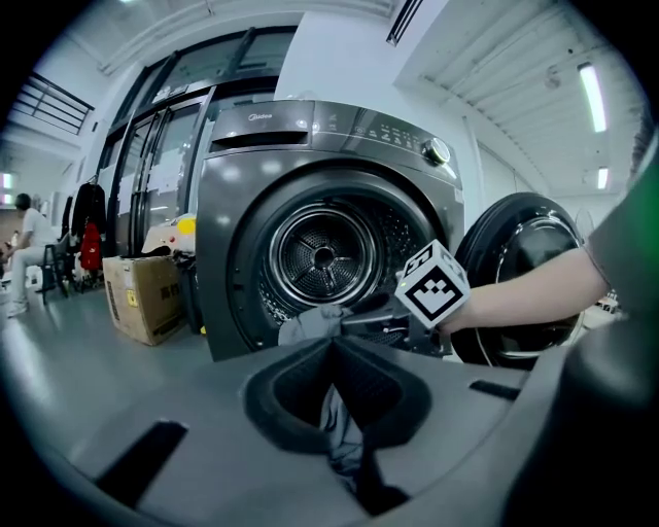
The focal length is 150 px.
Tell me whether the spot at (408, 318) is closer to the camera than the spot at (273, 192). Reply YES or NO. -> YES
What's the depth to the spot at (237, 189)? -> 22.4 cm
the spot at (208, 268) vs the spot at (309, 275), which is further away -> The spot at (309, 275)
Does the spot at (434, 148) appear closer to the camera than the spot at (216, 151) in this picture? Reply YES or NO. -> NO
